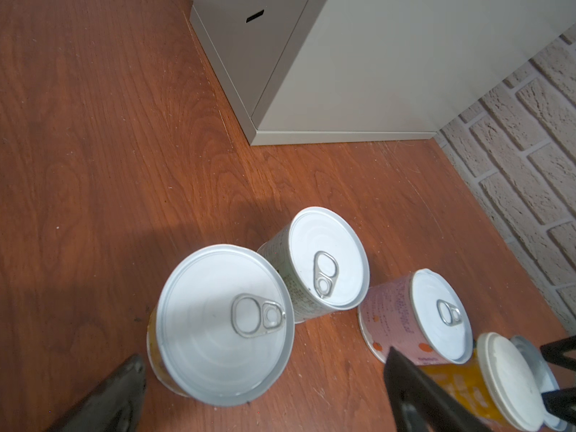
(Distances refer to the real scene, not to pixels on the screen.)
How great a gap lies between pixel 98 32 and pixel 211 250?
0.897 feet

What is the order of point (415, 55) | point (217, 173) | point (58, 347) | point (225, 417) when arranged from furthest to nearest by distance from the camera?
1. point (415, 55)
2. point (217, 173)
3. point (225, 417)
4. point (58, 347)

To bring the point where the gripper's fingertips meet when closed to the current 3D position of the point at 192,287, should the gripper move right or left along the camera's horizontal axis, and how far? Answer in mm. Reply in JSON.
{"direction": "left", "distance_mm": 40}

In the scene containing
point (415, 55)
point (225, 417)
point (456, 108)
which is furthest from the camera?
point (456, 108)

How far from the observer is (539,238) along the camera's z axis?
579 millimetres

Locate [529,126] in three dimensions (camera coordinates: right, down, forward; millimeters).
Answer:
(505, -175, 573)

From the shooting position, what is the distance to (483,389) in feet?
0.672

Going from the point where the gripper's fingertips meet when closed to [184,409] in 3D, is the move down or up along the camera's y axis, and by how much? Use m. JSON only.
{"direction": "down", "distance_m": 0.059}

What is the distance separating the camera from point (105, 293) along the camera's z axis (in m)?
0.146

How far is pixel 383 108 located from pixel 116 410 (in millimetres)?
415

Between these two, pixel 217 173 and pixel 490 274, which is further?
pixel 490 274

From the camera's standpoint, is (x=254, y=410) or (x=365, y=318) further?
(x=365, y=318)

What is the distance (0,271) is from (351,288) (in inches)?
8.71

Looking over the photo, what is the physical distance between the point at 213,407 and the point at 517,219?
0.731m

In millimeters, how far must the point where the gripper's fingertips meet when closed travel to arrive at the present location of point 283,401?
113

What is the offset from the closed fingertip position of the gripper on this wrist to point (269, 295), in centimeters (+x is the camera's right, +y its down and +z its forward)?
(-0.2, -1.0, 5.1)

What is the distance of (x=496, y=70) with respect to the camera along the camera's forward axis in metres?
0.471

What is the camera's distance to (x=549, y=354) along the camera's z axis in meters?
0.279

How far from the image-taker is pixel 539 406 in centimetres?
21.3

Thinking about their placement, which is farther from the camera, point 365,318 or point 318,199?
point 318,199

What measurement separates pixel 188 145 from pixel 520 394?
348 mm

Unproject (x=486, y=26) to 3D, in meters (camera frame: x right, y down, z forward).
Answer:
(0.237, -0.213, 0.326)

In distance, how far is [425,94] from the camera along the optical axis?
1.349 feet

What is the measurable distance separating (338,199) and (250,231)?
144 millimetres

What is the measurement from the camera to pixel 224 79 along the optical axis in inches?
11.77

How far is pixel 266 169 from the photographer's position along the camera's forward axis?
0.925ft

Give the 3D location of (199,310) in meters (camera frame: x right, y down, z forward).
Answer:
(-0.045, 0.045, 0.118)
